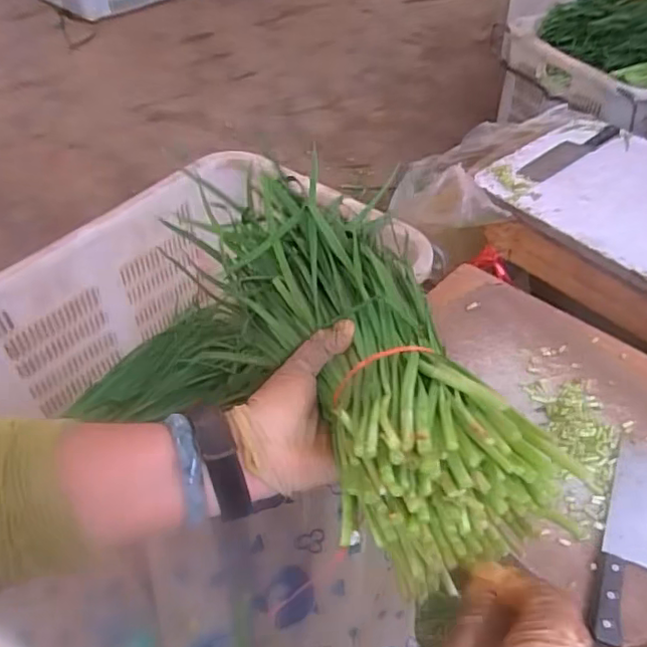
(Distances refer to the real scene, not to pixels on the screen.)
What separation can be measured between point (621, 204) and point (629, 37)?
76.2 centimetres

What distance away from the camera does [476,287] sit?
94.4 cm

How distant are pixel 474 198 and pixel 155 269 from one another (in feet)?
1.89

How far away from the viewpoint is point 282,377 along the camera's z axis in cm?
41.7

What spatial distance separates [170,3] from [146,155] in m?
0.98

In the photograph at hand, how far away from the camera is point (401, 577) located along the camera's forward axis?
340 millimetres

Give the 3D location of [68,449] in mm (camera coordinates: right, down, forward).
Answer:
(-158, 80, 368)

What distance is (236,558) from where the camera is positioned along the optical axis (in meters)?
0.45

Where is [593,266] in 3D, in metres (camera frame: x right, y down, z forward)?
(0.453, -0.089, 1.030)

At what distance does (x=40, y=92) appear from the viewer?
6.179ft

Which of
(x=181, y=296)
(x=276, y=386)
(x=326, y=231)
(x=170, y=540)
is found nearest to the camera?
(x=276, y=386)

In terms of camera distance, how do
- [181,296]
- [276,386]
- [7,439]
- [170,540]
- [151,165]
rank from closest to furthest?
1. [7,439]
2. [276,386]
3. [170,540]
4. [181,296]
5. [151,165]

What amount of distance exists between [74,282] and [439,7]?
226.5 centimetres

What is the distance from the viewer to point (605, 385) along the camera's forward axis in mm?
803

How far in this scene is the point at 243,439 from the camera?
0.38 meters

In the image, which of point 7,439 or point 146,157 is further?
point 146,157

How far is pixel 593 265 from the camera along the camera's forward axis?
1029mm

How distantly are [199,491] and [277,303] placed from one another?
8.96 inches

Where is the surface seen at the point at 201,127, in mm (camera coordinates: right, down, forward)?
(-342, -536, 1789)

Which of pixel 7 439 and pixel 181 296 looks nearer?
pixel 7 439

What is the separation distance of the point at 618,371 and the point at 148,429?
2.246 feet

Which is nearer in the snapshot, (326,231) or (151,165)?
(326,231)

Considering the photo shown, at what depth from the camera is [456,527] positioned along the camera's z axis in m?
0.31
